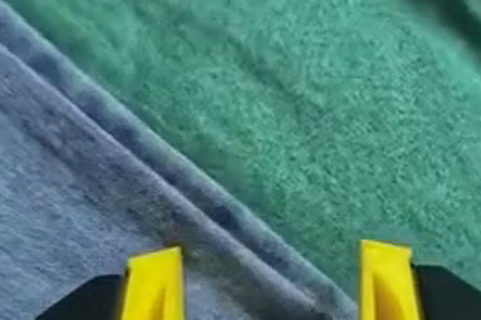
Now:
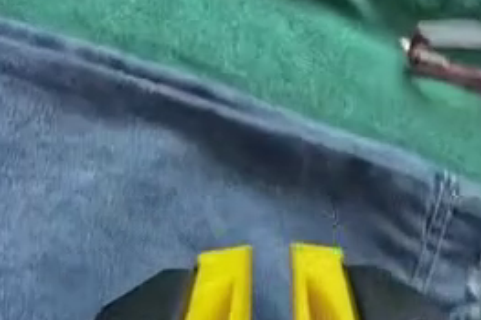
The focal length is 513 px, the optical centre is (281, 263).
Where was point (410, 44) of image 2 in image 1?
out of view
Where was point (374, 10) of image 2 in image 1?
out of view
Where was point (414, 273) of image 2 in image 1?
out of view
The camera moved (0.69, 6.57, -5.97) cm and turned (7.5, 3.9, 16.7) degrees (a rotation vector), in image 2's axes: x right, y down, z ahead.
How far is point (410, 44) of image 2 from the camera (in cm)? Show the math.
Same point in image 1: out of view, so can't triangulate
Estimated depth: about 30.7 cm
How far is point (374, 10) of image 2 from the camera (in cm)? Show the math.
Same point in image 1: out of view, so can't triangulate
Estimated depth: about 31.3 cm
